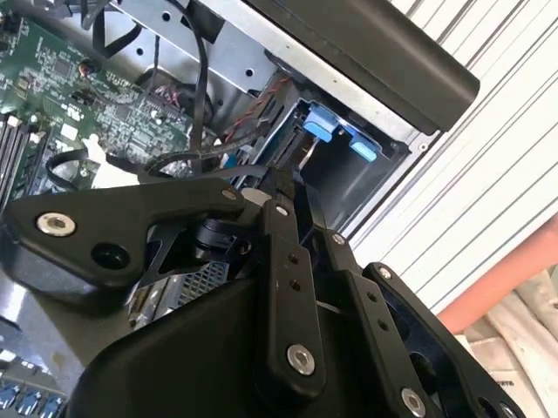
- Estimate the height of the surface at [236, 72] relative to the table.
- Approx. 0.093 metres
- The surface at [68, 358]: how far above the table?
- Approx. 0.301 metres
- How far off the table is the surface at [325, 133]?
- Approx. 0.164 metres
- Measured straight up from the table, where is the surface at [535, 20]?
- Approx. 0.000 metres
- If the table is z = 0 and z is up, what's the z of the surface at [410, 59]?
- Approx. 0.166 metres
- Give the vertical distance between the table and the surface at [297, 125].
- Approx. 0.154 metres
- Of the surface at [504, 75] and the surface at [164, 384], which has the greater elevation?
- The surface at [164, 384]
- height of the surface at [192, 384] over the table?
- Approx. 0.305 metres
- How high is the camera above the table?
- Approx. 0.342 metres
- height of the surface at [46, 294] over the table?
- Approx. 0.292 metres
